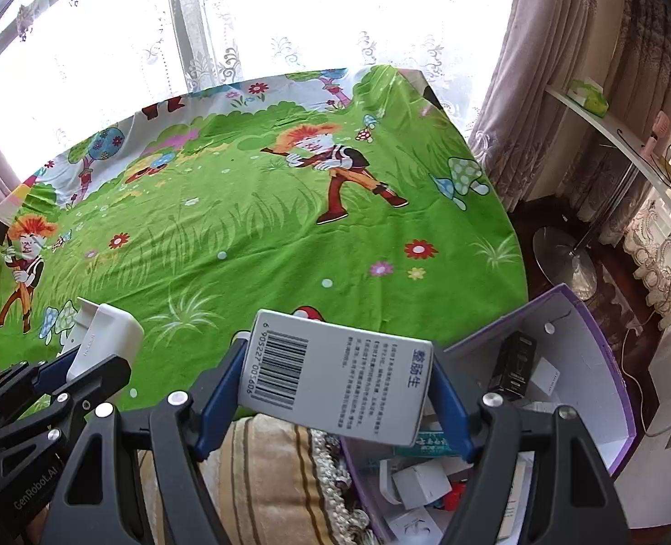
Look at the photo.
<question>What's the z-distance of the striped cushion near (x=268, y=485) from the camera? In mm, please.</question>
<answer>Along the camera's viewing axis, the striped cushion near (x=268, y=485) is 130 millimeters out.</answer>
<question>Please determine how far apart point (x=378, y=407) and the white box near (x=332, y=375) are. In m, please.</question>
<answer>In the real scene, point (x=378, y=407) and the white box near (x=332, y=375) are separated by 0.019 meters, point to point.</answer>
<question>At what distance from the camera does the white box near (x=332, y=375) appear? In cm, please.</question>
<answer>The white box near (x=332, y=375) has a depth from the camera of 9.1 centimeters.</answer>
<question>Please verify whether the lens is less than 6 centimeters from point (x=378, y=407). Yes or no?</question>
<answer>No.</answer>
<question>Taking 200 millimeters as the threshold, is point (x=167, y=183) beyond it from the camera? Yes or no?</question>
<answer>Yes.</answer>
